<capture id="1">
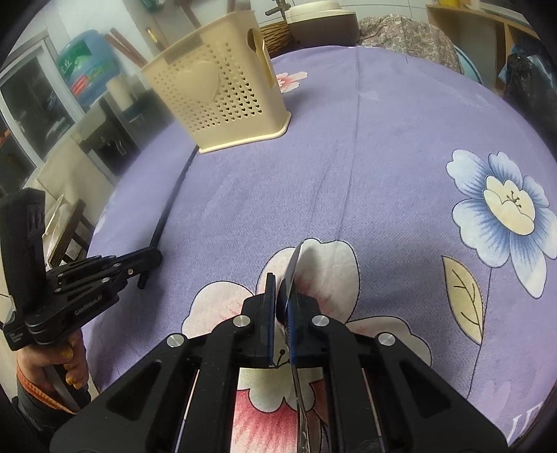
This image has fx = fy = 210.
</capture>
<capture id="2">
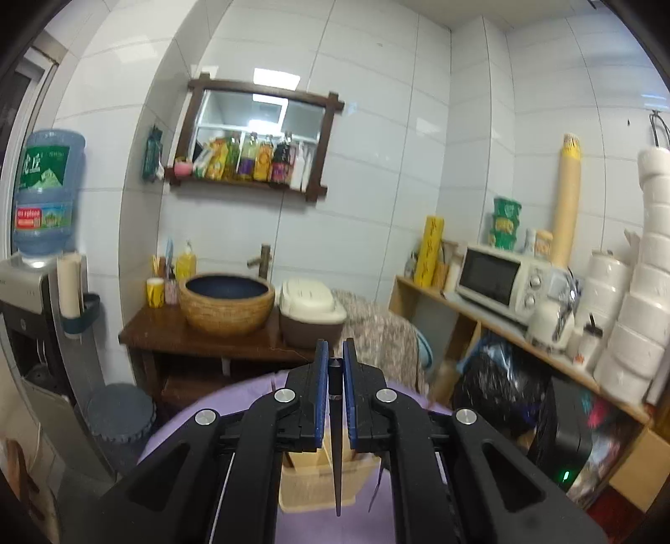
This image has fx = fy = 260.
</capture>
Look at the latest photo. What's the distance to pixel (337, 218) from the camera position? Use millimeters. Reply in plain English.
Its depth is about 1262 mm.
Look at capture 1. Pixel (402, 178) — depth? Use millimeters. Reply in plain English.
Estimated at 148 mm.
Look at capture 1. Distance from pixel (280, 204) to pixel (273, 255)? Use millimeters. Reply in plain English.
Roughly 46 mm in a straight line.
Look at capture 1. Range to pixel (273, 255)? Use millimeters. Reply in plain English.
That's 150 mm.
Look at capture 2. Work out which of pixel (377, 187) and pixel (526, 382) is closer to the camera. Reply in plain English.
The nearer one is pixel (526, 382).
